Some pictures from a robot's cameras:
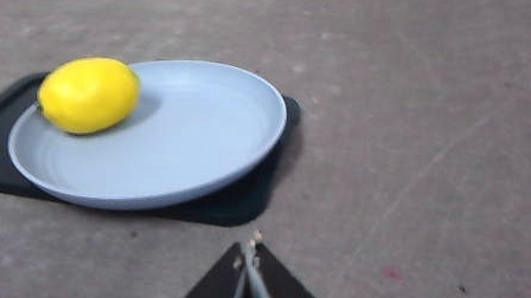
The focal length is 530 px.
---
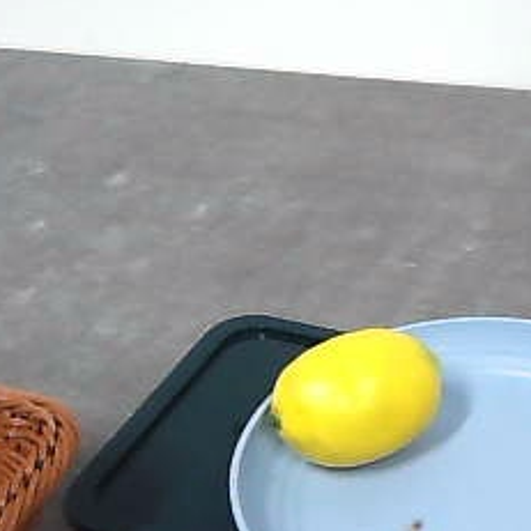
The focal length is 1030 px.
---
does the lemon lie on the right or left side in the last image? Right
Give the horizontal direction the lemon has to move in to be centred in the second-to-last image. Right
